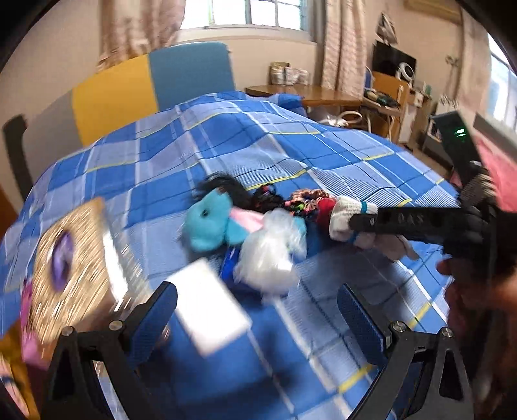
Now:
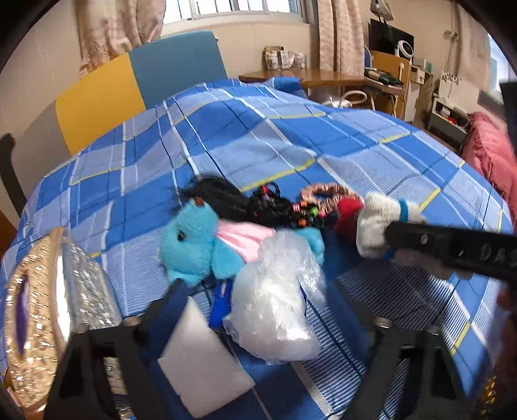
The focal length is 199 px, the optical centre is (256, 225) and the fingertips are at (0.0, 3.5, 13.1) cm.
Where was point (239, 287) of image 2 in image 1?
[247, 244]
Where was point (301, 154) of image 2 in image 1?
[295, 165]
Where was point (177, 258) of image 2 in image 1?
[200, 229]
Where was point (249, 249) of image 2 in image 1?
[253, 226]
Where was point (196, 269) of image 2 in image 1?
[215, 237]
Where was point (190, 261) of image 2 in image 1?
[210, 231]
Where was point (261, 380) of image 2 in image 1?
[257, 325]
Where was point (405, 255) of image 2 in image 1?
[364, 238]
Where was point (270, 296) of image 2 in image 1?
[268, 244]
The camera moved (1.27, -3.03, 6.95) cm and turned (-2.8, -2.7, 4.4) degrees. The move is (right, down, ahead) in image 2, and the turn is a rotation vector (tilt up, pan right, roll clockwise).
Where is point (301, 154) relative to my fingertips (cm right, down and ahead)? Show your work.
Same point in image 1: (295, 165)
Lens distortion: small
Corrected for the turn = (295, 165) rotated by (2.8, 2.7, -4.4) degrees = (300, 150)
Parallax in y = 150 − 154 = -4 px, too small to triangulate
Depth ≈ 29.8 cm
Right of the camera ≈ 7.1 cm
Down from the camera ≈ -11.4 cm
From the fingertips = (right, down, depth) − fingertips = (7.1, -11.4, 29.8) − (0.0, 3.5, 13.1) = (7.1, -14.9, 16.7) cm
Between the fingers? no
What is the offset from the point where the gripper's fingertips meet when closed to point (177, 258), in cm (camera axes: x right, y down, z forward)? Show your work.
Same point in image 1: (200, 229)
Lens distortion: too large to triangulate
Depth ≈ 15.5 cm
Right of the camera ≈ -6.6 cm
Down from the camera ≈ 2.8 cm
From the fingertips = (right, down, depth) − fingertips = (-6.6, 2.8, 15.5) − (0.0, 3.5, 13.1) = (-6.6, -0.7, 2.4) cm
Between the fingers? no
